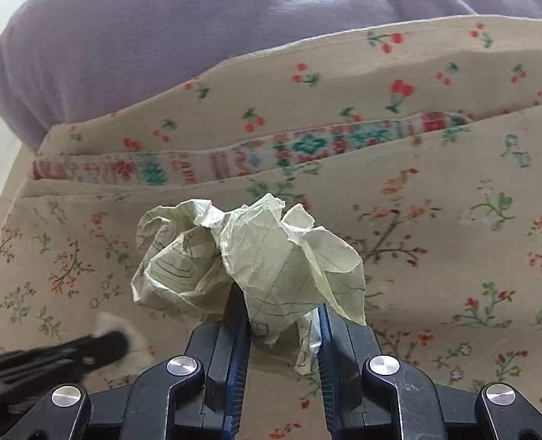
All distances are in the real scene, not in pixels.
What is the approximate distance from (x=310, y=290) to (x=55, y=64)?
0.195m

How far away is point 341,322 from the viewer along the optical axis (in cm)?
8.9

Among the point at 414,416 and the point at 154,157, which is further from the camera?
the point at 154,157

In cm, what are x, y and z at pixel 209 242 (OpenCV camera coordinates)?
(-2.1, 0.8, 11.1)

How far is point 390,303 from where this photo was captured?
17.6 cm

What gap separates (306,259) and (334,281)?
0.035 feet

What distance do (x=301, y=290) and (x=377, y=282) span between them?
0.101m

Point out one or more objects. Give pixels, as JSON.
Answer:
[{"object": "red-and-teal patterned band", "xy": [310, 148]}]

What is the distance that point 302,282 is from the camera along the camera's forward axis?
0.291ft

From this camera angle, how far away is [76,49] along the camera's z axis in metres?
0.150

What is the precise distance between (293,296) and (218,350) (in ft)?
0.081

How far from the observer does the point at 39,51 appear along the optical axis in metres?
0.156

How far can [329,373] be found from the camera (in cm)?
7.5

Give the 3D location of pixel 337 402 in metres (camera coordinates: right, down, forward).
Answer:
(0.014, 0.042, 0.067)

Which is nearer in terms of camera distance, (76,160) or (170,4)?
(170,4)

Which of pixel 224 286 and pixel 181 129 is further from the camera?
pixel 181 129

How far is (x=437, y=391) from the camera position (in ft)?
0.207

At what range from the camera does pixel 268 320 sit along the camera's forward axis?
0.093 meters
